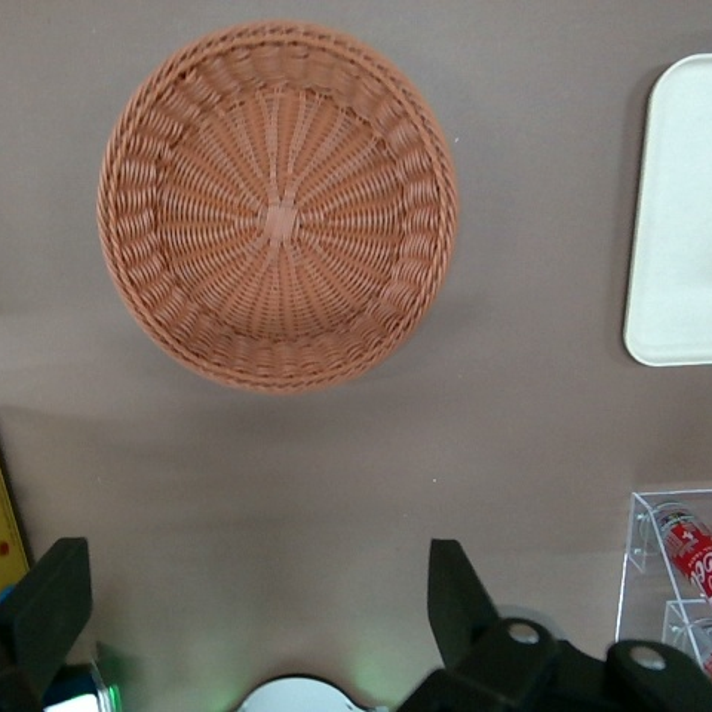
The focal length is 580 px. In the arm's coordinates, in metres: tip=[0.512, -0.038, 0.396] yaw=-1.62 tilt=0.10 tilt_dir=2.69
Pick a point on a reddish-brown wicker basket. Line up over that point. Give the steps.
Reddish-brown wicker basket: at (278, 193)
Where the gripper would land: (307, 314)
Offset right in the picture ≈ -0.025 m
Offset up in the picture ≈ 0.108 m
Picture right, in the arm's axes = (cos(yaw), sin(yaw)) = (cos(-1.62), sin(-1.62)) = (-0.049, -0.999)
Picture up, in the arm's axes = (-sin(yaw), cos(yaw)) = (0.999, -0.049)
Move = offset right · picture right + offset up · picture up = -0.025 · (-0.049, -0.999) + 0.108 · (0.999, -0.049) = (0.109, 0.020) m
New position = tip + move = (0.512, -0.038) + (0.109, 0.020) = (0.621, -0.018) m
Distance to move = √(0.109² + 0.020²) = 0.111 m
Lined up to begin with (within 0.02 m)? 0.111 ≥ 0.02, so no
